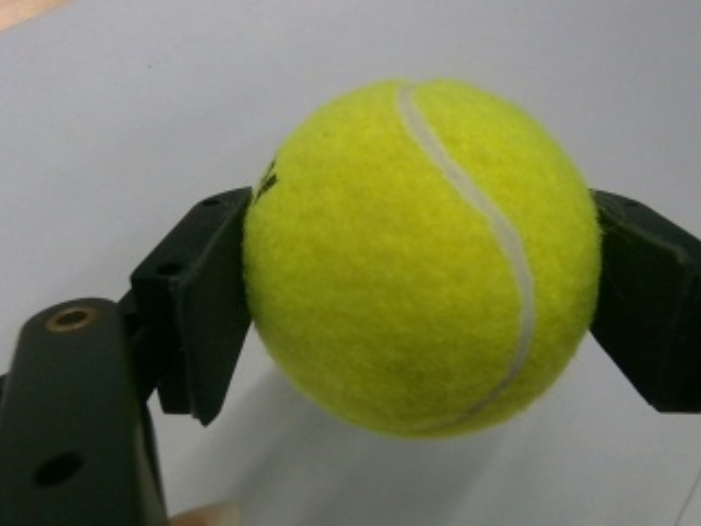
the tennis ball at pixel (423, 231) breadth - 6.6 centimetres
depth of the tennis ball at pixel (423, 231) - 7.4 centimetres
